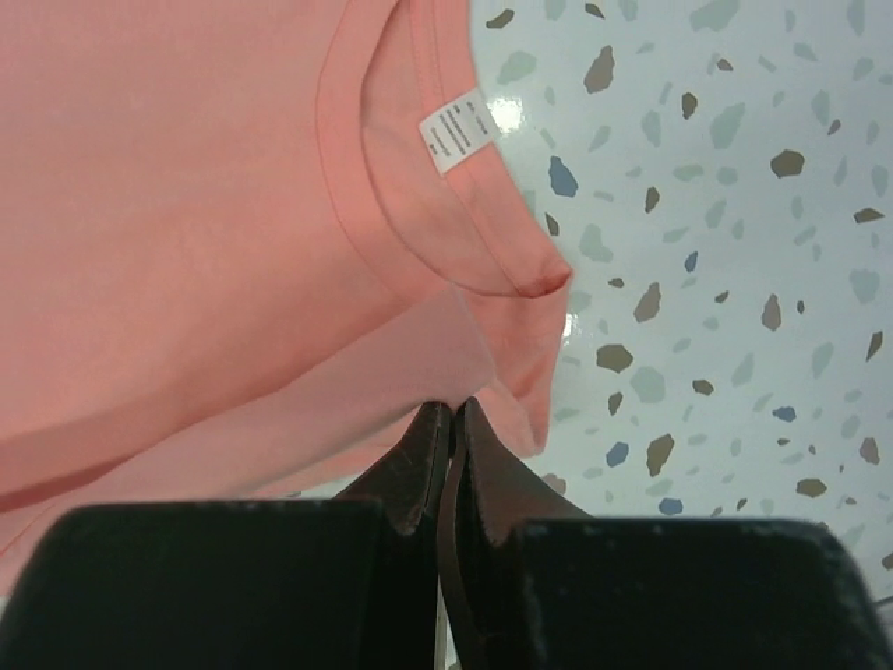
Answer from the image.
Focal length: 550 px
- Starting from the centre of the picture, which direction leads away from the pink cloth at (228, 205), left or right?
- right
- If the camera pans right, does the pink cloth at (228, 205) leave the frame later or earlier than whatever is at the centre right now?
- earlier
